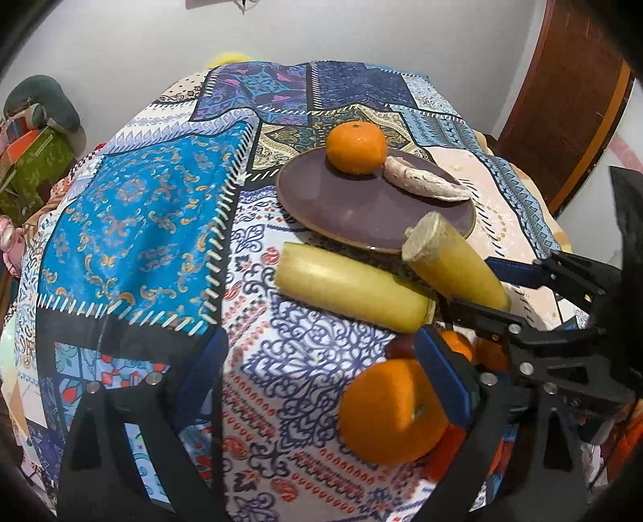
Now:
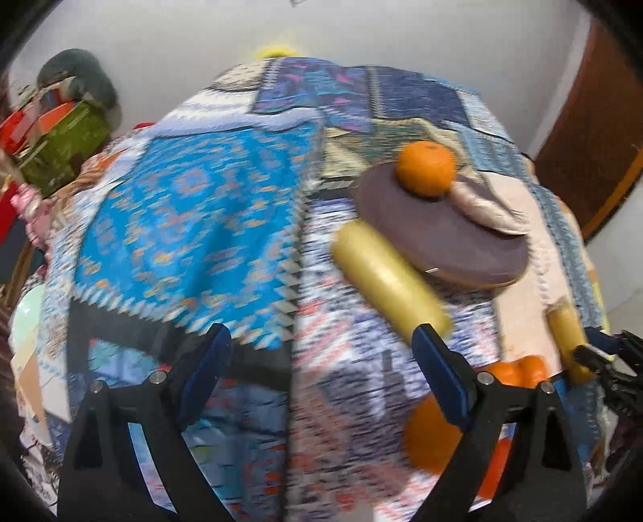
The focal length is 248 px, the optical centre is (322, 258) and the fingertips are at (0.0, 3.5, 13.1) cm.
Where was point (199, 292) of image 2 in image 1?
[137, 287]
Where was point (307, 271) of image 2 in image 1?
[229, 258]
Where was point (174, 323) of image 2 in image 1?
[114, 315]
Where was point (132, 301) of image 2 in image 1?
[85, 303]
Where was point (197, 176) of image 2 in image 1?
[137, 184]
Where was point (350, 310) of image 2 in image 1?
[269, 291]
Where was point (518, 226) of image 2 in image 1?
[458, 192]
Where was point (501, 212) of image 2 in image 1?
[438, 179]
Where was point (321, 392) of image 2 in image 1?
[247, 374]
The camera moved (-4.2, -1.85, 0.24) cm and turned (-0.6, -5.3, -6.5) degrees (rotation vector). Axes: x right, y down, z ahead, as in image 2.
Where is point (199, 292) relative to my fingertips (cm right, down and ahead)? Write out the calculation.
In image 1: (137, 287)
Lens distortion: too large to triangulate
Estimated depth: about 15.8 cm
Right of the camera: about -8.6 cm
Down from the camera: about 2.3 cm
From the fingertips = (right, down, depth) - fingertips = (-8.6, 2.3, 15.8) - (0.0, 3.5, 13.1) = (-8.6, -1.2, 2.7) cm
Between the fingers? no
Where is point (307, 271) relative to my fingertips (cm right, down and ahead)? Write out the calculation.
In image 1: (229, 258)
Lens distortion: too large to triangulate
Estimated depth: about 18.4 cm
Right of the camera = (x - centre x) * depth / focal length = (307 - 322) * 18.4 / 248 = -1.1 cm
Down from the camera = (y - centre y) * depth / focal length = (271 - 258) * 18.4 / 248 = 1.0 cm
From the fingertips = (right, down, depth) - fingertips = (-1.1, 1.0, 18.4) - (0.0, 3.5, 13.1) = (-1.1, -2.5, 5.3) cm
Between the fingers? no
